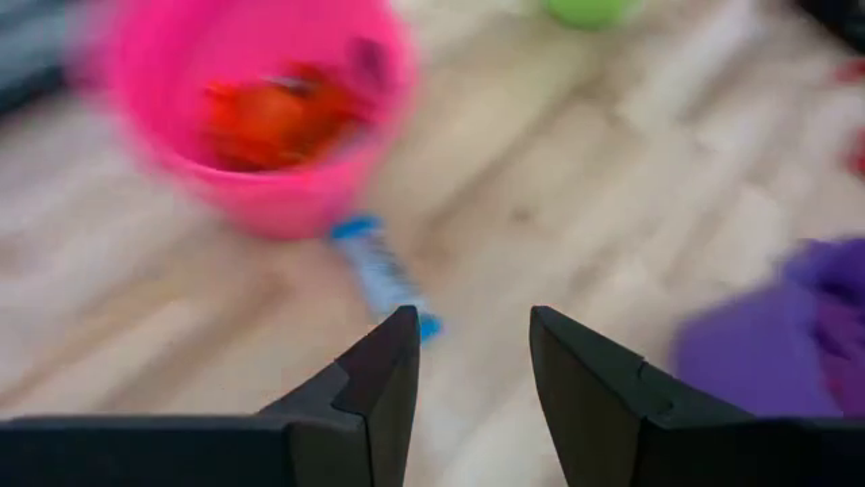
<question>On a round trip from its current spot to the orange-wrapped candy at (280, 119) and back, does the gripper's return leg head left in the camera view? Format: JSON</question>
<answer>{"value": "no"}</answer>
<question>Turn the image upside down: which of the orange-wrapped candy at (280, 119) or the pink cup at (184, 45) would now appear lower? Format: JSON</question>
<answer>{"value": "the pink cup"}</answer>
